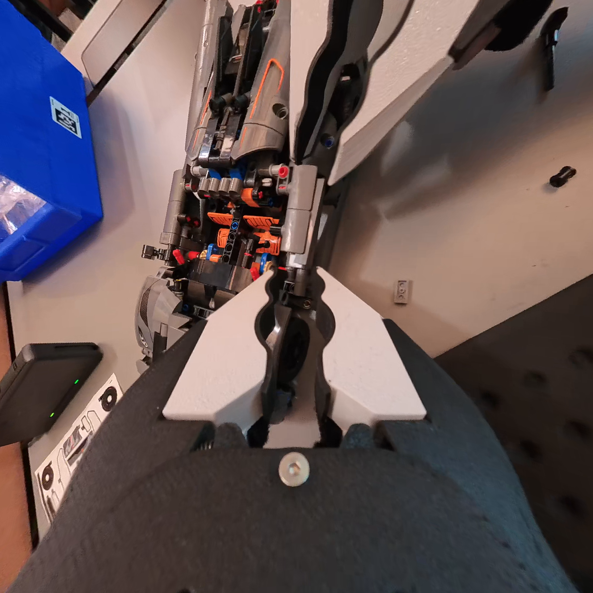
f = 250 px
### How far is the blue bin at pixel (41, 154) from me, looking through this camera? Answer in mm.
256mm

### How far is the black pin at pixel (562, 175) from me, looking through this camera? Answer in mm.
135mm

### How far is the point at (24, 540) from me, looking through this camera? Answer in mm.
256mm

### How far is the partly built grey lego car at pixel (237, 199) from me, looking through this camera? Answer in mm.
153mm

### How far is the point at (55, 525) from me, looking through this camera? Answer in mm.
45mm

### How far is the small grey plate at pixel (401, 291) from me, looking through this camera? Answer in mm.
160mm

